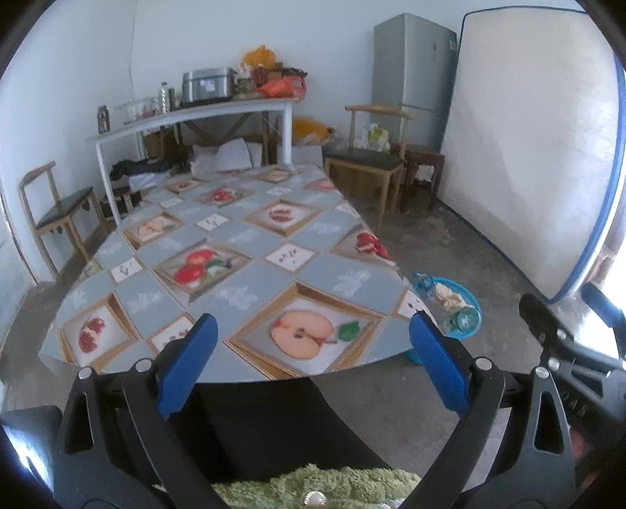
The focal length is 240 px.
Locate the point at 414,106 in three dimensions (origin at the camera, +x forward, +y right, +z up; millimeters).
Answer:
(1619, 829, 1183)

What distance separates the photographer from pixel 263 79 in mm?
1220

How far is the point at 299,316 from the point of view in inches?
10.83

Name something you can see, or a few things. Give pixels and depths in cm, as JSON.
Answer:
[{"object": "fruit-print tablecloth", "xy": [234, 251], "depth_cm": 38.1}]

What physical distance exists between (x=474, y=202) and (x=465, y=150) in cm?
41.5

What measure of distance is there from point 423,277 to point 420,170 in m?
1.059

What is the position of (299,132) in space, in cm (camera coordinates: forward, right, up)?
(198.9, -13.0, 105.1)

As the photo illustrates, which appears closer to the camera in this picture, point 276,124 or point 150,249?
point 150,249

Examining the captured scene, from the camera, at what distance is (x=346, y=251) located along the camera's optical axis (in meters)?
0.380

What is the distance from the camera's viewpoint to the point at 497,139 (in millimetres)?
1126

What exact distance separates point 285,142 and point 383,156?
604 millimetres

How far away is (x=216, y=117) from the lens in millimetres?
1964

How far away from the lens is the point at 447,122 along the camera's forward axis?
5.238ft

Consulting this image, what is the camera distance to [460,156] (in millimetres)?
1520

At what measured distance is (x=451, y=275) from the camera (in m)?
1.063

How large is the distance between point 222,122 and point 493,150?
2322 millimetres

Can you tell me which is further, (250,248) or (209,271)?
(250,248)

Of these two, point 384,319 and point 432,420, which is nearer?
point 384,319
